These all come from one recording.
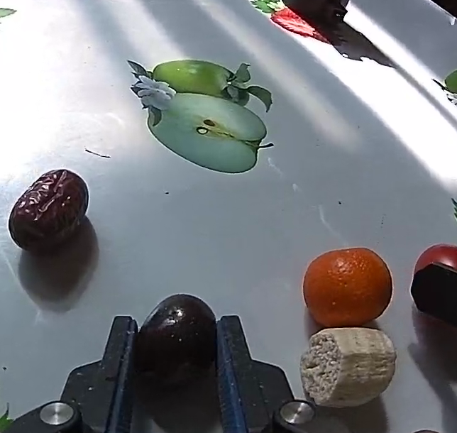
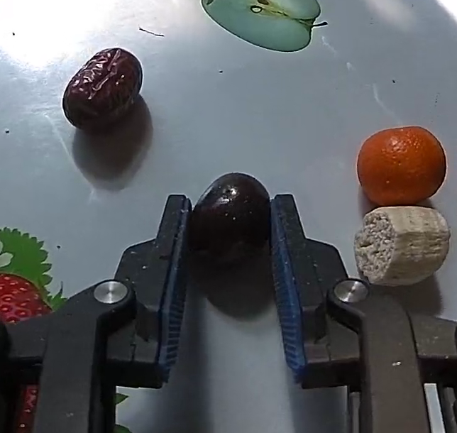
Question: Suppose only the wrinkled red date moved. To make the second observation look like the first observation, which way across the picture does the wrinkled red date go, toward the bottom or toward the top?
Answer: toward the bottom

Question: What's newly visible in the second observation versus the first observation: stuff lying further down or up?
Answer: down

